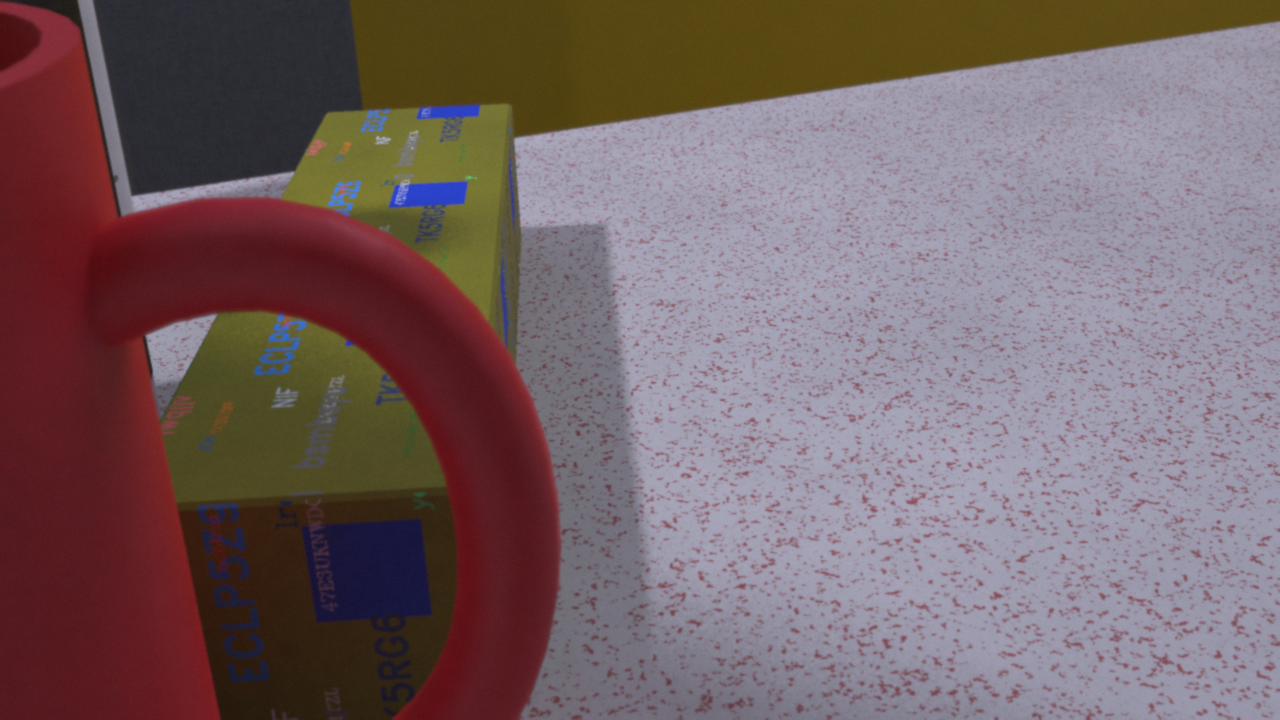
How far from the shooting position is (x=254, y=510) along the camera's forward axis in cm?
17.4

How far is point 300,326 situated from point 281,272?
0.11 metres

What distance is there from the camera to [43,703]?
11.2 centimetres

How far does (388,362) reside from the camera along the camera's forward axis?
118 millimetres

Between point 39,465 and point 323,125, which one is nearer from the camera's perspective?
point 39,465

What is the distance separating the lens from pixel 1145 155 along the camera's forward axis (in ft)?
1.35

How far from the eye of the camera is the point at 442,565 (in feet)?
0.59

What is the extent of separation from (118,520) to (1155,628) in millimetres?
150

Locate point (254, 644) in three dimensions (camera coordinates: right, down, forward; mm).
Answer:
(-51, 38, 182)

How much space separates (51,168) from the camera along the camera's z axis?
0.350 ft

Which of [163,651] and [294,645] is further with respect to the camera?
[294,645]

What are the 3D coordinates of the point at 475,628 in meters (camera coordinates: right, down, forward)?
(-0.016, 0.025, 0.130)

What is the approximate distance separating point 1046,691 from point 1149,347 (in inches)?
4.79

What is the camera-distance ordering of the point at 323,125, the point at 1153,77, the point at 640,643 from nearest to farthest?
the point at 640,643
the point at 323,125
the point at 1153,77

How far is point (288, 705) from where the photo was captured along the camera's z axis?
0.613ft

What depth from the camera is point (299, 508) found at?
174 mm

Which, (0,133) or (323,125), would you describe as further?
(323,125)

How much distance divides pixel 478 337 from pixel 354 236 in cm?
1.4

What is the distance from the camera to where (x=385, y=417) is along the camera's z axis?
0.19m

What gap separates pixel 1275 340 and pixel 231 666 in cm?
22.2

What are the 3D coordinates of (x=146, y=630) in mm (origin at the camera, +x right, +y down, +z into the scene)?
(-44, 24, 124)

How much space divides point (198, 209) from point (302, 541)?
0.07m

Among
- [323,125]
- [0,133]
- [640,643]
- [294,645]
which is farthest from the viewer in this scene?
[323,125]
